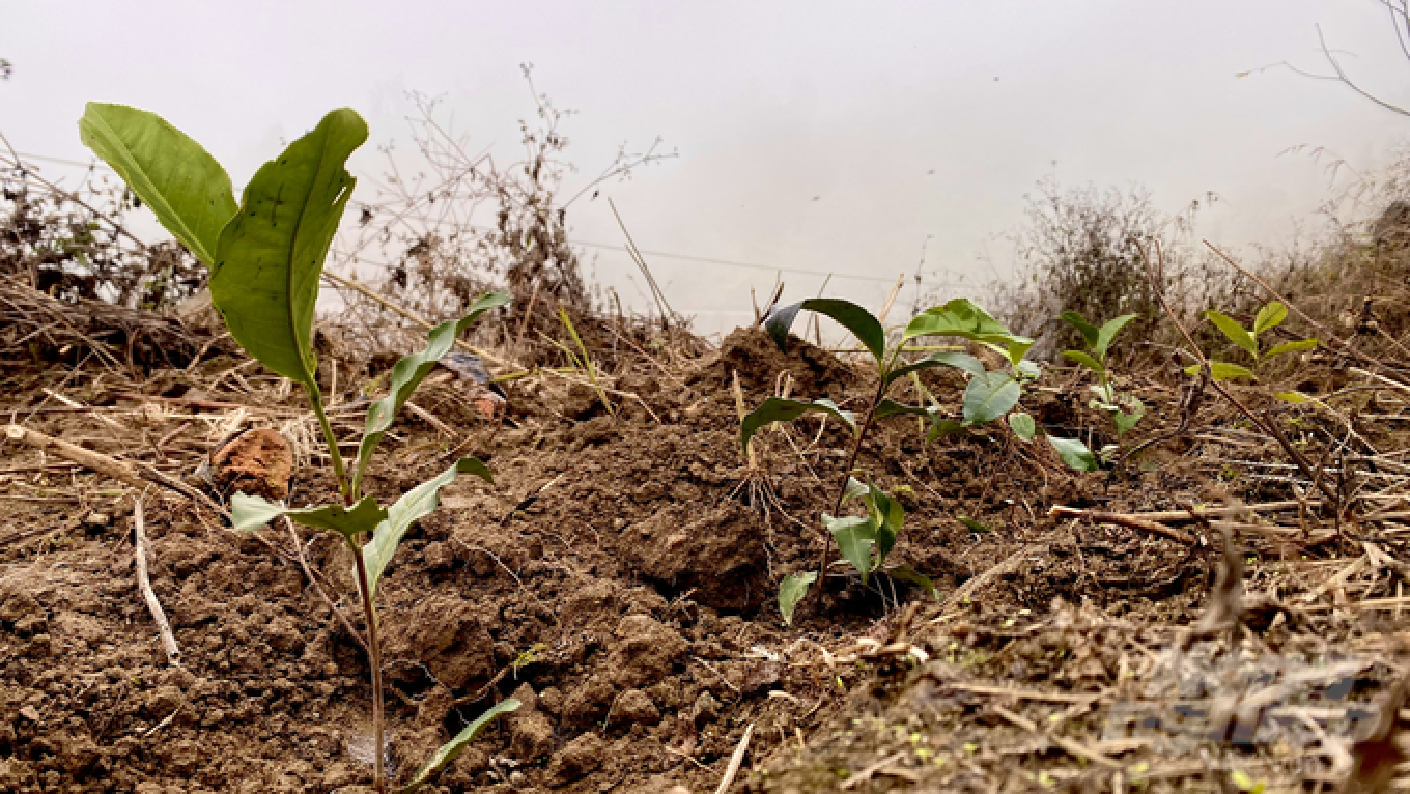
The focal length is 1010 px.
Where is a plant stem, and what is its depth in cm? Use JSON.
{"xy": [847, 477], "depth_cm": 48.4}
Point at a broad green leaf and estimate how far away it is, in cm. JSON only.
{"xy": [285, 245], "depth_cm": 33.3}
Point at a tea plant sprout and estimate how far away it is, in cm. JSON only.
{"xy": [890, 370], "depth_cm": 46.1}
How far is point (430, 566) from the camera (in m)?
0.551
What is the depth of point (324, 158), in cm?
31.7
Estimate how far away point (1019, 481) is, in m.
0.666
